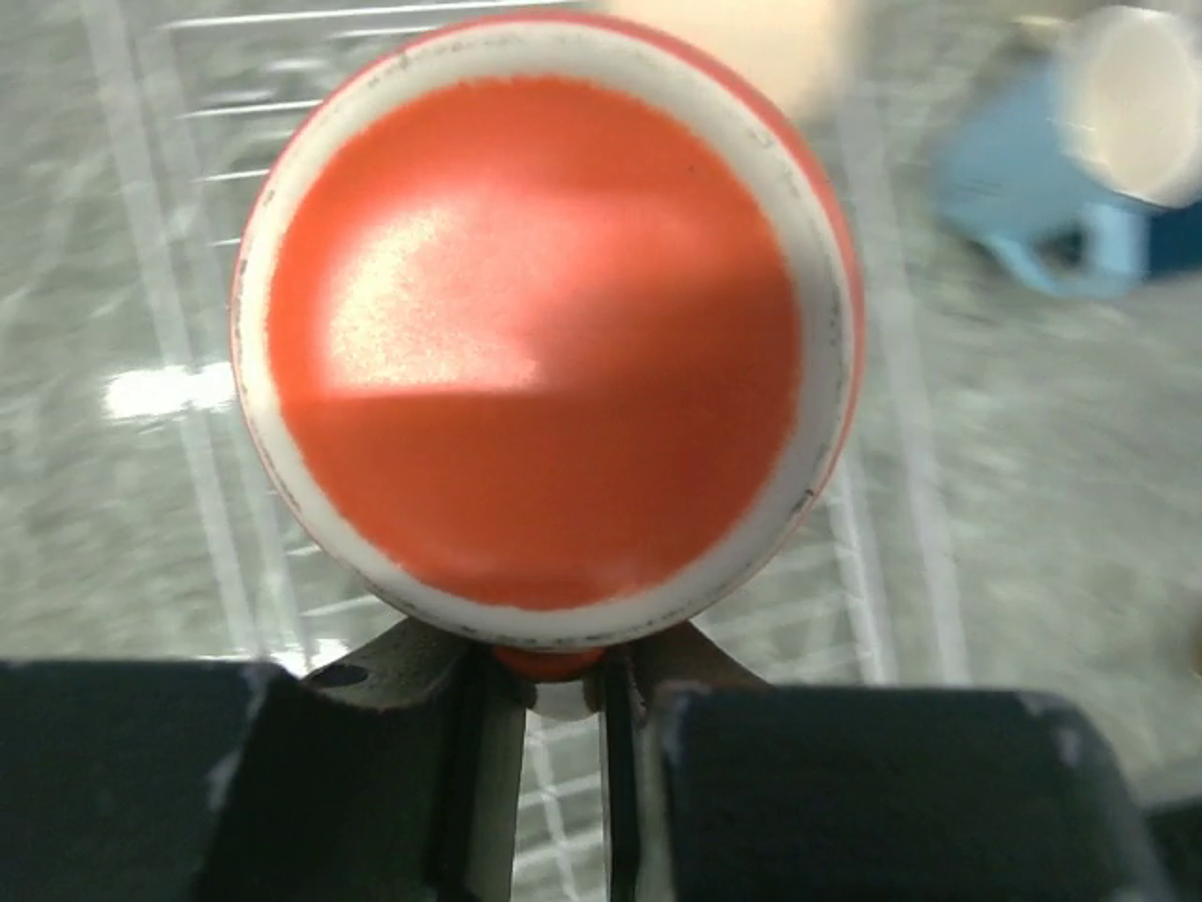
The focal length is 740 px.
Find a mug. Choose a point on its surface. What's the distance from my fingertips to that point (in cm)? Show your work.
Where the fingertips would meet: pixel (569, 543), depth ≈ 14.9 cm
Mug: pixel (549, 305), depth ≈ 7.1 cm
Forward = object depth − fingertip depth = 7.1 − 14.9 = -7.8 cm
Right of the fingertips ≈ 0.1 cm
Down from the fingertips ≈ -3.2 cm
Total distance = √(forward² + right² + down²) = √((-7.8)² + 0.1² + (-3.2)²) = 8.4 cm
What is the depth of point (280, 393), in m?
0.073
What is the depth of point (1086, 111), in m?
0.319
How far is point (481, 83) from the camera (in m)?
0.070
